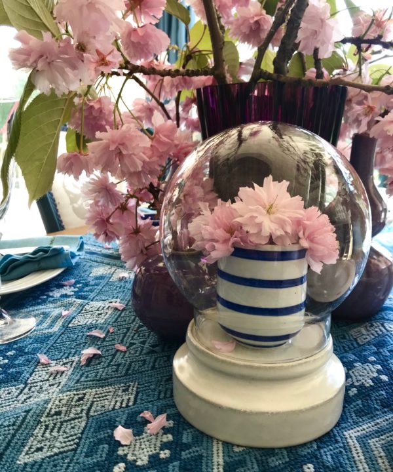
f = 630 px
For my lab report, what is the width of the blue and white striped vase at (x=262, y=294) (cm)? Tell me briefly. 6.3 centimetres
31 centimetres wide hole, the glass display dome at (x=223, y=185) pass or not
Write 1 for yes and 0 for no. 1
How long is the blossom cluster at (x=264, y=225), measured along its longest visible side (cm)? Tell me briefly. About 9.5 centimetres.
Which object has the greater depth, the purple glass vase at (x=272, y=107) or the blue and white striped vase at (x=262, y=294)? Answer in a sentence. My answer is the purple glass vase.
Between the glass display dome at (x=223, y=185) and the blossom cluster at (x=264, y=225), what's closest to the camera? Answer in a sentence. The nearer one is the blossom cluster.
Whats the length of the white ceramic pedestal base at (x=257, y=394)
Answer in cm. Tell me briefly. 11.9 centimetres end to end.
